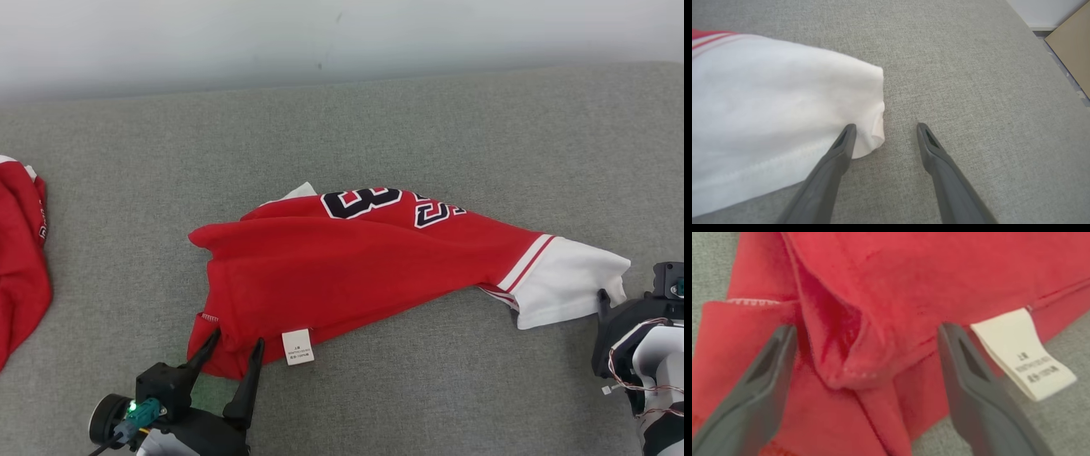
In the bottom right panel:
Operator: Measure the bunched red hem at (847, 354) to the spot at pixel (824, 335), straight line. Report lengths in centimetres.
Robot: 0.8
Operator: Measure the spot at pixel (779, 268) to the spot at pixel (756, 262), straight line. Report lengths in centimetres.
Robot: 0.8
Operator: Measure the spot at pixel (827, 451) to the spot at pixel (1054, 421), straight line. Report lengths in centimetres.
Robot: 9.5
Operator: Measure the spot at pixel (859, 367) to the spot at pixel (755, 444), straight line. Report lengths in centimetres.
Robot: 3.1
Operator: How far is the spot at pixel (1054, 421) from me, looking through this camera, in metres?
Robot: 0.146
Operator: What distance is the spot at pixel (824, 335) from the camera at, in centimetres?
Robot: 9.5
